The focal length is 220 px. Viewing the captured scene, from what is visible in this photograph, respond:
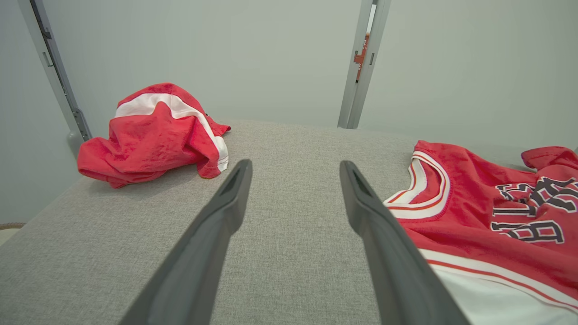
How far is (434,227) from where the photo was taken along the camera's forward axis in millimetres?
224

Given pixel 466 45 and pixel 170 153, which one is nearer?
pixel 170 153

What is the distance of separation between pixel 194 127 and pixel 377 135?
1.171 feet

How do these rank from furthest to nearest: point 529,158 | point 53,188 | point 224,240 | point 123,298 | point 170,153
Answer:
point 53,188, point 529,158, point 170,153, point 123,298, point 224,240

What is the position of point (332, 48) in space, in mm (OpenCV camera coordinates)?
(137, -338, 686)

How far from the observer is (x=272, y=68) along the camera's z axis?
0.720m

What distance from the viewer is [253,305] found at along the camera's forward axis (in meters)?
0.179

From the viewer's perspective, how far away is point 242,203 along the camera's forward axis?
0.288 feet

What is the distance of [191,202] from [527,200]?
41.7 centimetres

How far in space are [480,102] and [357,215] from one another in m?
0.964

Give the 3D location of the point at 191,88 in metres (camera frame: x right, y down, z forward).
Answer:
(-0.335, -0.234, 0.757)

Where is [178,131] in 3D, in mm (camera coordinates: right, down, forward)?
(-138, -31, 276)

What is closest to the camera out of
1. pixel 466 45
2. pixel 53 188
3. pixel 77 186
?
pixel 77 186

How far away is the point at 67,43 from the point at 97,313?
92.1cm

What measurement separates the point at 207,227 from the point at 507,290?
0.885 feet

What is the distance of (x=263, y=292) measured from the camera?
187 mm

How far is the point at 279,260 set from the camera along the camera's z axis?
0.688 feet

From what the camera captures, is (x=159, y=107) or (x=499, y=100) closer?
(x=159, y=107)

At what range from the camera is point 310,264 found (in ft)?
0.684

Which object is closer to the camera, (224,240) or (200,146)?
(224,240)

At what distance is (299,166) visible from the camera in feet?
1.093

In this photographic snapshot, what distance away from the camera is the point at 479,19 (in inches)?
24.75

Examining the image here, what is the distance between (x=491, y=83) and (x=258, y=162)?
2.864ft
